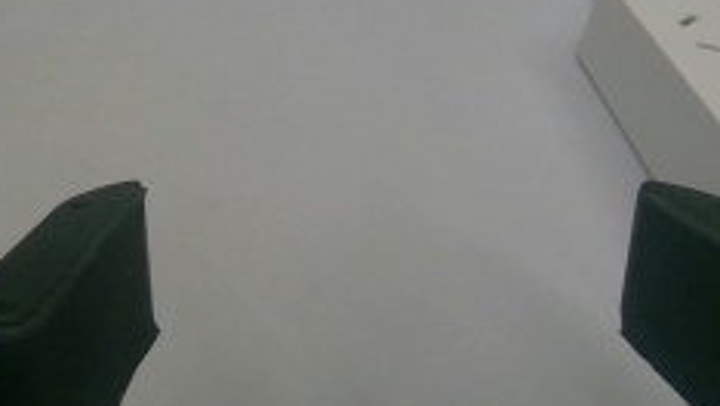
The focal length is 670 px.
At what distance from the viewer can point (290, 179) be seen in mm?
186

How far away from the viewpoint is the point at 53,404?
65mm

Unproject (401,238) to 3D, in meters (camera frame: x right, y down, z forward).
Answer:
(0.010, 0.009, 0.174)

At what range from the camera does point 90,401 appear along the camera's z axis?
0.073m

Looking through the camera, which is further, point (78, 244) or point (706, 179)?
point (706, 179)

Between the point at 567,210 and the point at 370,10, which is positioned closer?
the point at 567,210

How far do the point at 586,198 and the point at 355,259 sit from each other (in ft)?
0.220

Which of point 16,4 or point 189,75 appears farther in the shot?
point 16,4

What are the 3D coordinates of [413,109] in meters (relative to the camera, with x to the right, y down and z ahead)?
(0.016, -0.029, 0.209)

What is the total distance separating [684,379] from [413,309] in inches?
3.03

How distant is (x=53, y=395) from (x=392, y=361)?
94mm

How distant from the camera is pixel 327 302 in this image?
15.9 cm

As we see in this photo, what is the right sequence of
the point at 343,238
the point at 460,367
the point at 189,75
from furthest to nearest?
the point at 189,75 → the point at 343,238 → the point at 460,367

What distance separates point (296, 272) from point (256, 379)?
30 mm

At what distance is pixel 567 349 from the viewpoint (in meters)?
0.154

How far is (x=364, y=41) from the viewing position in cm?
23.4

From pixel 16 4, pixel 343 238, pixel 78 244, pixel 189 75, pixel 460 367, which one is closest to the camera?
pixel 78 244

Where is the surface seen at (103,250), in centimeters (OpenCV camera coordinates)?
(-3.1, 0.6, 7.7)

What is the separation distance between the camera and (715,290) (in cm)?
8.1

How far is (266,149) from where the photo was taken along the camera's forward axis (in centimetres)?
19.4

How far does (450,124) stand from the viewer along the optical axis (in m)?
0.205

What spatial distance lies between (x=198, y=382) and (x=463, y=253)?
0.235ft
